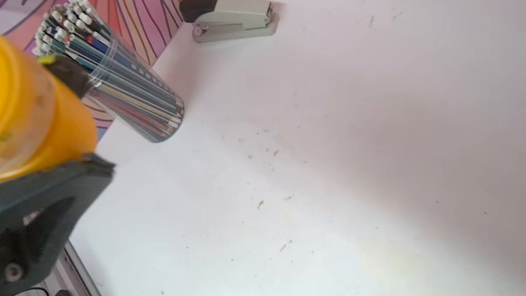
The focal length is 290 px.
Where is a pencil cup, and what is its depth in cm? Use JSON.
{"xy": [128, 88], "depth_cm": 37.4}
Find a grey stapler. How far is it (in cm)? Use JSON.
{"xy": [224, 17], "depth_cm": 43.3}
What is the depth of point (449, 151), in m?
0.287
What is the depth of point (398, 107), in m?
0.321
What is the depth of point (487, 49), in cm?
30.1
